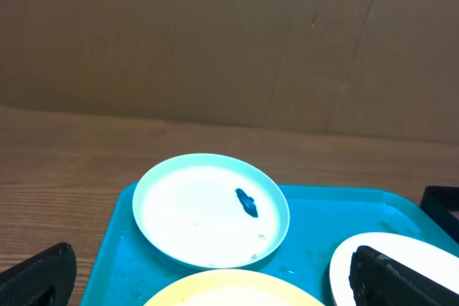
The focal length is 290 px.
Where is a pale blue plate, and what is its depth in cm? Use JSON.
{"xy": [211, 210], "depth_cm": 35.2}
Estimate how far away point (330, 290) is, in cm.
28.2
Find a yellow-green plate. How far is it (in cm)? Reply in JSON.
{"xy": [230, 298], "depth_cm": 25.5}
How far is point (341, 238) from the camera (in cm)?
34.7
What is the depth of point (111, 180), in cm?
40.4
